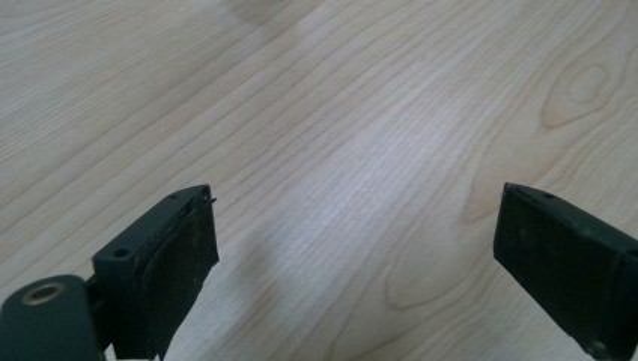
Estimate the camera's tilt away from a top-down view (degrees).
Around 22°
